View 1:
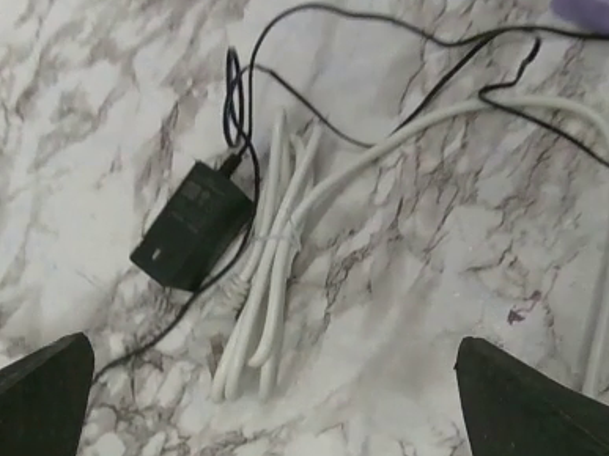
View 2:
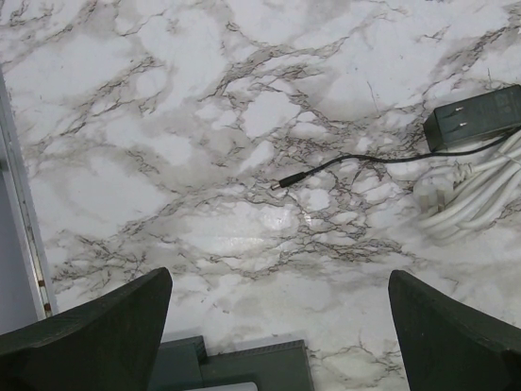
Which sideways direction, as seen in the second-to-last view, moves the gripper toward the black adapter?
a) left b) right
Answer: a
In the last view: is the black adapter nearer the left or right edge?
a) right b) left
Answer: a
